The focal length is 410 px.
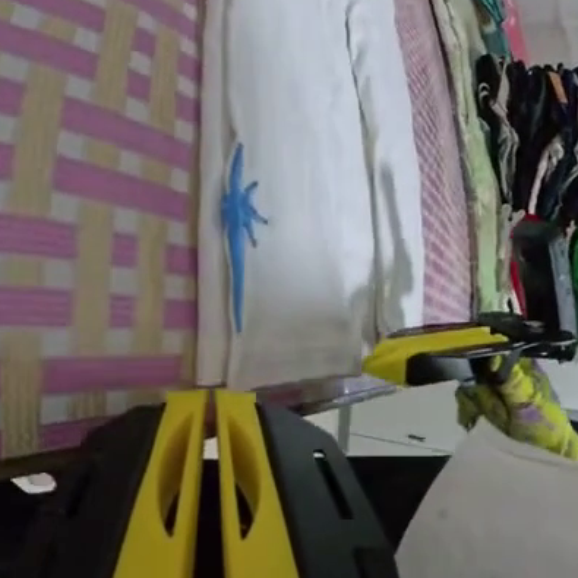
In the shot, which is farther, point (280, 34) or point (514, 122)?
point (514, 122)

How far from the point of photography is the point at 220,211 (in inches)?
7.54

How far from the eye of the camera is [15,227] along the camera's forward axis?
0.379 feet

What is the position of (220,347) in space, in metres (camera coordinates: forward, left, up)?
(0.184, 0.031, -0.026)

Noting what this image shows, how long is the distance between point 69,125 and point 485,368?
0.29 metres

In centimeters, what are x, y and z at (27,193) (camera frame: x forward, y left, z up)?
(12.0, 8.4, 3.6)

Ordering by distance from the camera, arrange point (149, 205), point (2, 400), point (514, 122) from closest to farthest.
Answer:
point (2, 400)
point (149, 205)
point (514, 122)

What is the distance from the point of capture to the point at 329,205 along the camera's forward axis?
0.918 ft

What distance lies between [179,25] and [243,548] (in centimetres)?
21.6

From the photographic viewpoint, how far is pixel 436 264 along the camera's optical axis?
54.1 cm

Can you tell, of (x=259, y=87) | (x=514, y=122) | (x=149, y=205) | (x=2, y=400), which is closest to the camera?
(x=2, y=400)

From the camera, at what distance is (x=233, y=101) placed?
203 mm

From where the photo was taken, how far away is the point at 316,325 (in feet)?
0.84

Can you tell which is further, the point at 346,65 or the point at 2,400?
the point at 346,65

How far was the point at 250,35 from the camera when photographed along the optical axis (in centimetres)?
22.1

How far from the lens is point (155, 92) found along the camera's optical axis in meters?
0.17

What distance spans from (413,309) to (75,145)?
0.34 metres

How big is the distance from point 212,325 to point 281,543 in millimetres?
124

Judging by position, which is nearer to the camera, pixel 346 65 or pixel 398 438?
pixel 346 65

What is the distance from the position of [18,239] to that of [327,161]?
0.21 metres

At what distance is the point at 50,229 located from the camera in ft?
0.41

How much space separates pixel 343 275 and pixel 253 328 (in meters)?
0.11

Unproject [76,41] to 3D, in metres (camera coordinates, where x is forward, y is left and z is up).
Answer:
(0.136, 0.076, 0.101)
